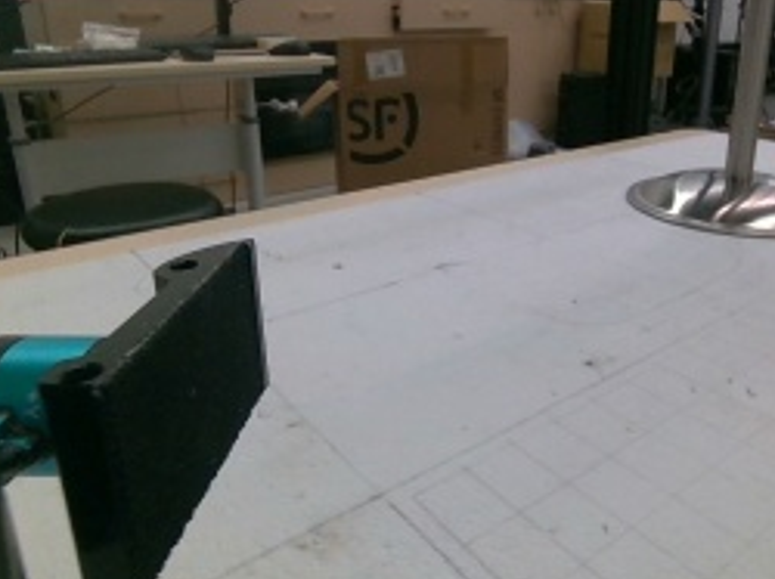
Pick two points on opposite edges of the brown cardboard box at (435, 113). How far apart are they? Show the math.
Actual span ~ 49.9 cm
Opposite edges: (339, 113), (506, 113)
Apparent span = 506 - 339 = 167 px
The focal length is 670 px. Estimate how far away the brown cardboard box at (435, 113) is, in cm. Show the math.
Depth = focal length * actual span / apparent span = 670 * 49.9 / 167 = 200.2 cm
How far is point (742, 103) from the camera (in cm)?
44.7
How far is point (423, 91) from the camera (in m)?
1.954
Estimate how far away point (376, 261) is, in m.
0.364
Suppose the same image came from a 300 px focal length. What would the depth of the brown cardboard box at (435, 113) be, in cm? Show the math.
Depth = focal length * actual span / apparent span = 300 * 49.9 / 167 = 89.6 cm
